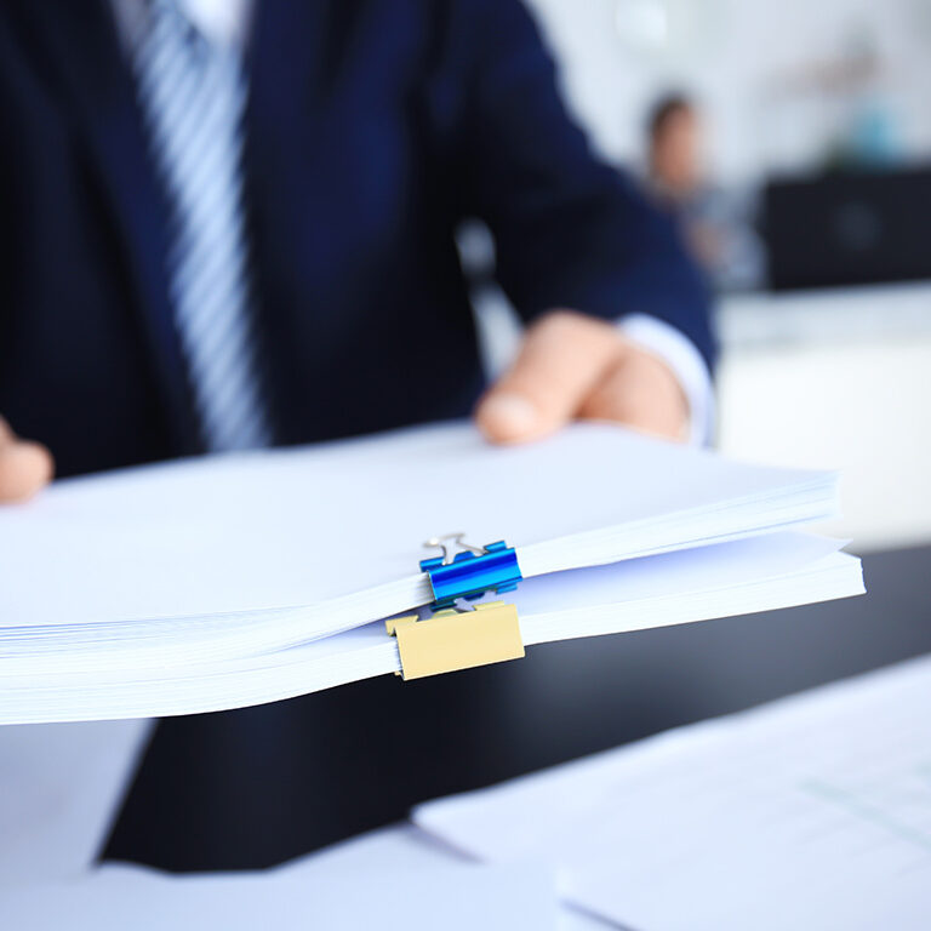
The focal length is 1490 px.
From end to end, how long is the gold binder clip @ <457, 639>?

3.1 cm

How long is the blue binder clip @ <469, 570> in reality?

2.5 cm

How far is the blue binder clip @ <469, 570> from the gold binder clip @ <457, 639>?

1.9 cm

